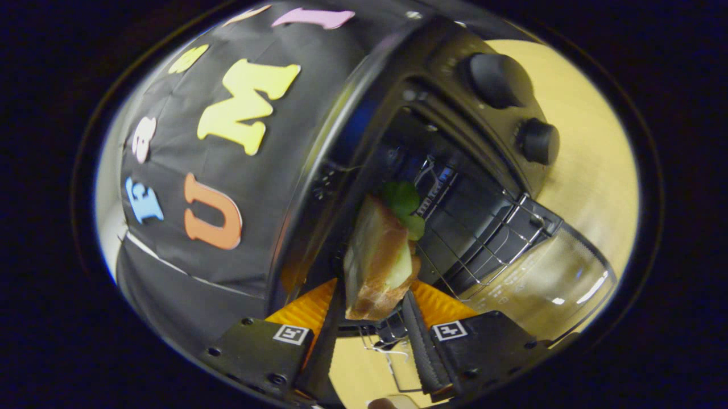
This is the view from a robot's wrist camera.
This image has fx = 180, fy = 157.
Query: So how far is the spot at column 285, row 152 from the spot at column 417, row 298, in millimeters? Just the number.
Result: 208
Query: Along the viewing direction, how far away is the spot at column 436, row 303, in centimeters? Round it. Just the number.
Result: 9
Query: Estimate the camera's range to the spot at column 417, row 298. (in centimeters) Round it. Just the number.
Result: 10
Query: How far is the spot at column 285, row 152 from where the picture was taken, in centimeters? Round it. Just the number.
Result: 19
